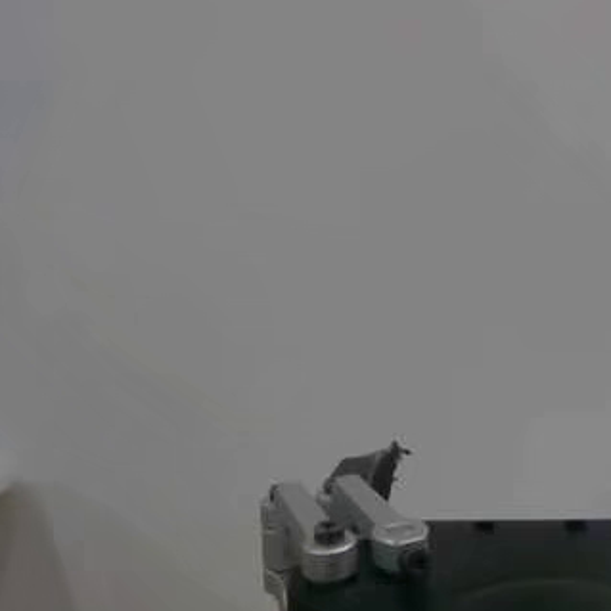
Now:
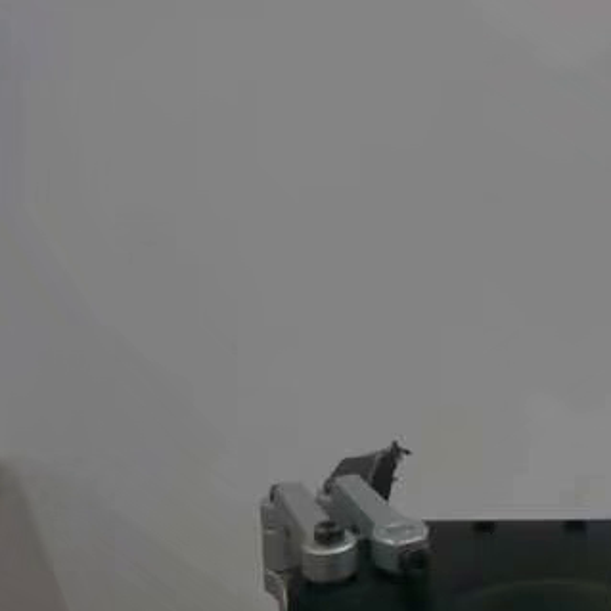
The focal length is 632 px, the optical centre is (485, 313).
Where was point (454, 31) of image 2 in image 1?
[471, 58]
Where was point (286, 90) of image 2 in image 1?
[305, 117]
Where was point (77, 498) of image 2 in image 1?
[97, 518]
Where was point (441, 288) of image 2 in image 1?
[457, 310]
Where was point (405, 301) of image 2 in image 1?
[421, 323]
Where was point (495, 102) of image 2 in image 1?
[510, 127]
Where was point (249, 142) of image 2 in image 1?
[269, 167]
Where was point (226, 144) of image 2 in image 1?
[246, 169]
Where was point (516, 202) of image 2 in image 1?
[531, 225]
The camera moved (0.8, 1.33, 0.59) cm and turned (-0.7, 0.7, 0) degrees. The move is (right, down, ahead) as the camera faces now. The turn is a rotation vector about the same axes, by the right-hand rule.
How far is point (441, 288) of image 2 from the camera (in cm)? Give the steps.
Match in image 1: (457, 310)
Lens distortion: small
With the camera's turn undone = (457, 310) rotated by (0.7, -0.7, 0) degrees = (449, 302)
Shift in y = 302 - 288 = 14 px
Pixels from centre = 302 - 313 = -11 px
Depth = (focal length * move down - pixels from centre * move ahead) / shift = (632 * 1.33 - (-11) * 0.59) / 14 = (840.56 - (-6.49)) / 14 = 847.05 / 14 = 60.5 cm
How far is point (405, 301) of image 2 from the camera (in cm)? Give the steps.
Match in image 1: (421, 323)
Lens distortion: small
With the camera's turn undone = (421, 323) rotated by (0.7, -0.7, 0) degrees = (413, 315)
Shift in y = 315 - 301 = 14 px
Pixels from centre = 315 - 313 = 2 px
Depth = (focal length * move down - pixels from centre * move ahead) / shift = (632 * 1.33 - 2 * 0.59) / 14 = (840.56 - 1.18) / 14 = 839.38 / 14 = 60.0 cm
